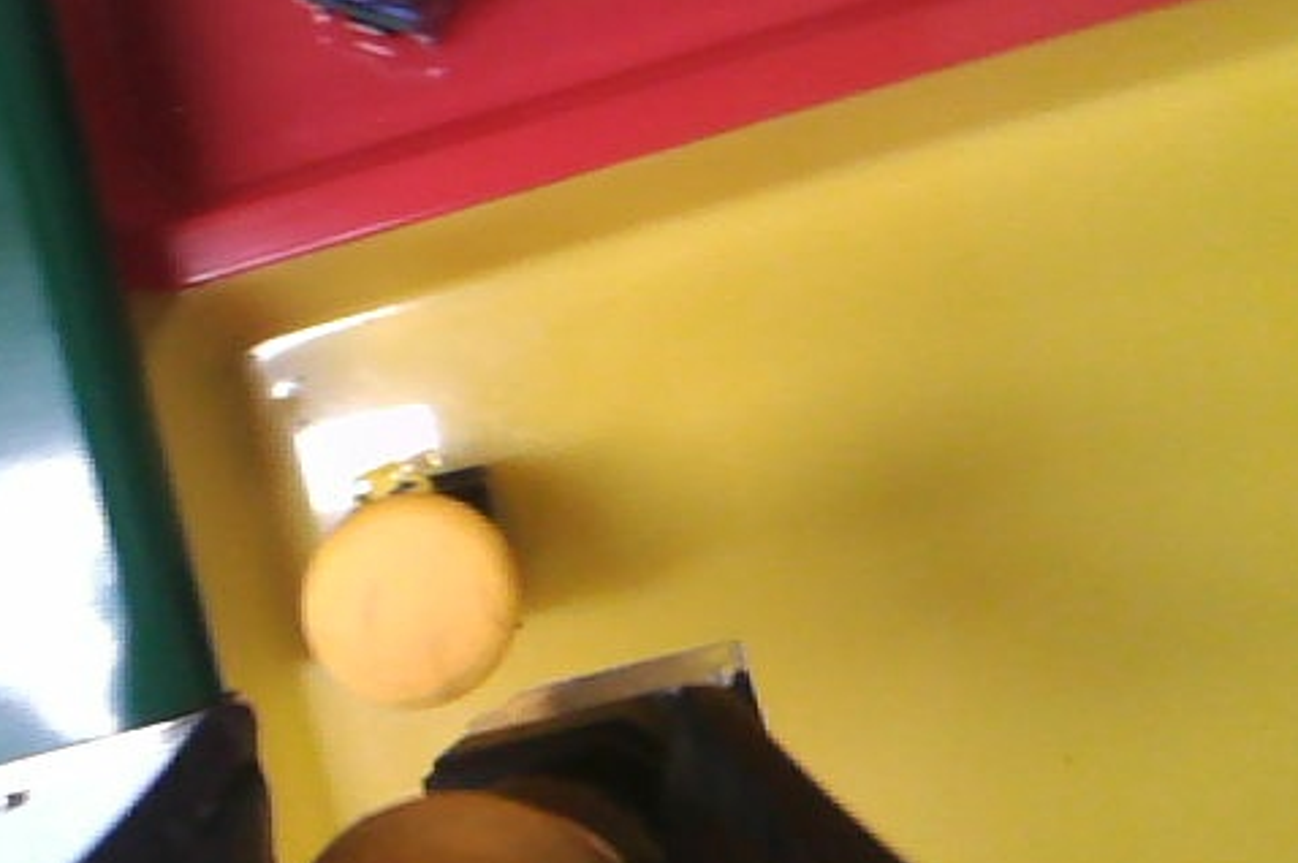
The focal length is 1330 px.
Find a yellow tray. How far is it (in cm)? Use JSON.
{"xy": [919, 389], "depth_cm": 29.7}
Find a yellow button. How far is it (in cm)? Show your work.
Position in the image: (414, 584)
Edge pixels: (302, 598), (517, 598)
Size in the image = 517 − 302 = 215 px
Physical size ≈ 3.8 cm
Depth = focal length × physical size / size in the image = 1330 × 3.8 / 215 = 23.5 cm
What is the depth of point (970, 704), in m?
0.298
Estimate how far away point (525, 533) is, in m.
0.304
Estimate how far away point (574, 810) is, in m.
0.116
